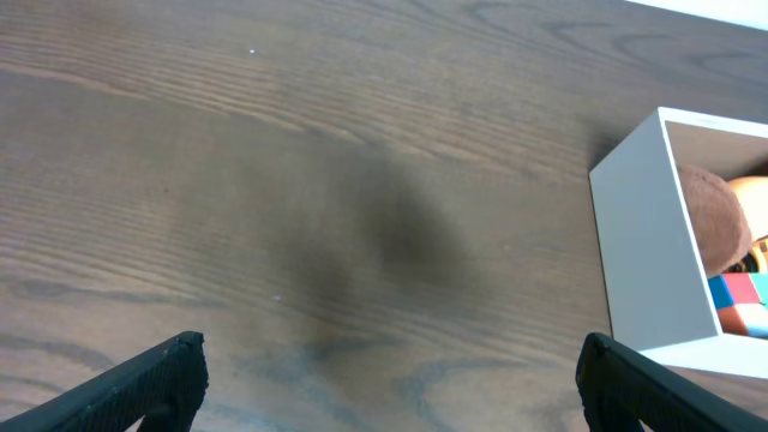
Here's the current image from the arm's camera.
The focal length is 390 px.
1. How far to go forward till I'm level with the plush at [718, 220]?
Something like 19.5 centimeters.
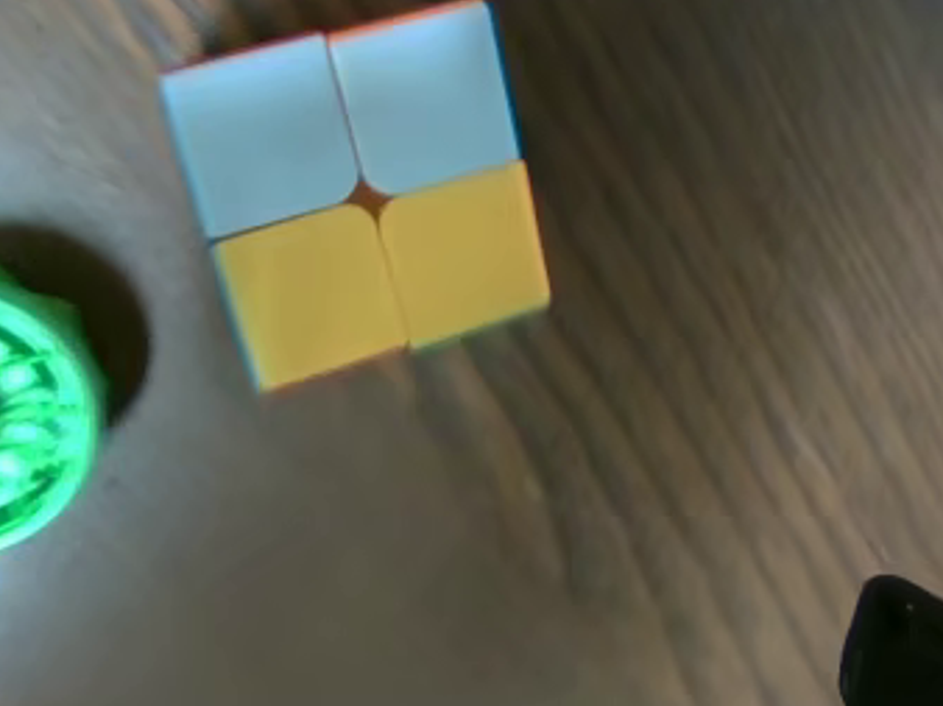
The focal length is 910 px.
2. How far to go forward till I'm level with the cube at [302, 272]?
Something like 5.2 centimeters.
